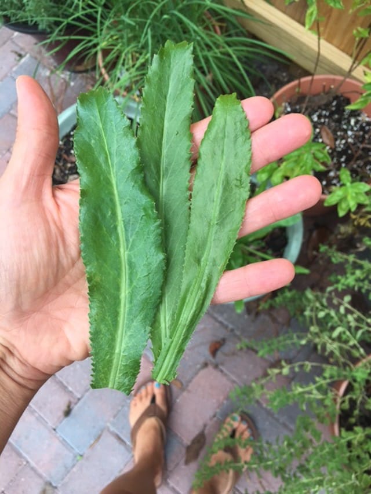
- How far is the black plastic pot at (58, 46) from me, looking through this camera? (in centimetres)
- 147.4 cm
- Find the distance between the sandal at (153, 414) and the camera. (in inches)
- 57.4 in
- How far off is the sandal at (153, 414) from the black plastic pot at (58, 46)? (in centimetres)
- 77.6 cm
